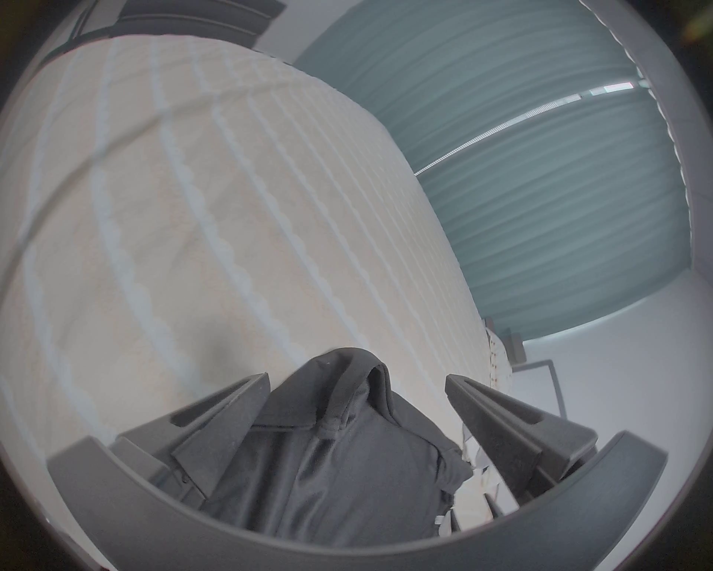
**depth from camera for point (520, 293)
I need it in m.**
1.24

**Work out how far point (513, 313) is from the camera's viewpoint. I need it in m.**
1.33

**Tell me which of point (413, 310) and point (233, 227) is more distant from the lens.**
point (413, 310)

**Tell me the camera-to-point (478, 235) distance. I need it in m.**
1.22

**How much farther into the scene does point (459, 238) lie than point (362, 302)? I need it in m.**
1.04

